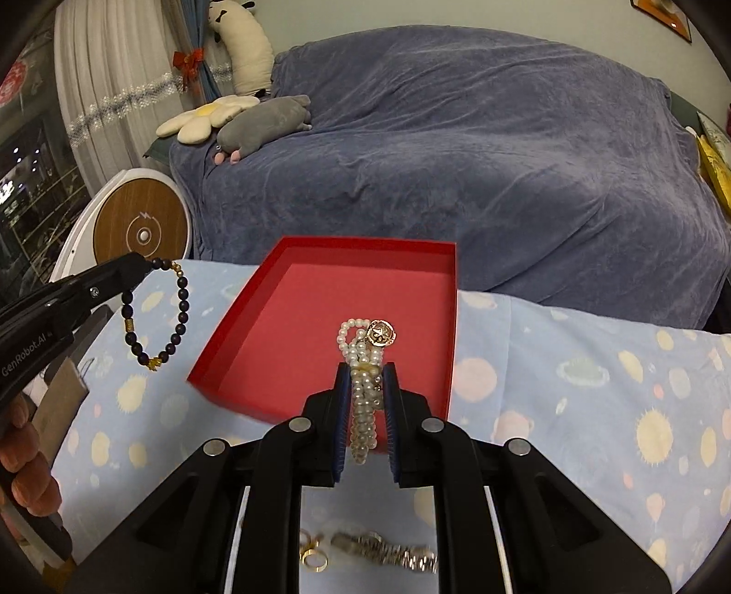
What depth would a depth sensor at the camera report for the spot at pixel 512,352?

The spot at pixel 512,352 sits about 262mm away.

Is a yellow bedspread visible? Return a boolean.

False

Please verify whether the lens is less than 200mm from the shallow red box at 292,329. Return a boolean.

False

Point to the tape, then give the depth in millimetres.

I'd need a view that shows the tape, and this one doesn't.

